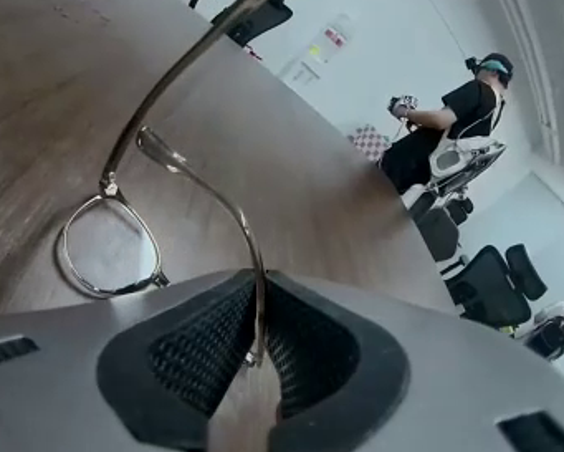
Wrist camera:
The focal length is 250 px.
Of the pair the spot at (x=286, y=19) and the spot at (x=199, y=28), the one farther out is the spot at (x=286, y=19).
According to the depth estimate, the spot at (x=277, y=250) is 24 cm from the camera.
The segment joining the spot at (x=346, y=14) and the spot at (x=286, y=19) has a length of 88 cm.
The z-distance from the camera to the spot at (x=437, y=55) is 206 cm.
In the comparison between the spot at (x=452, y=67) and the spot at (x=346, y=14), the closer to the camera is the spot at (x=346, y=14).
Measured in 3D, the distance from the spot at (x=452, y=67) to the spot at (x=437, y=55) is 27 cm.
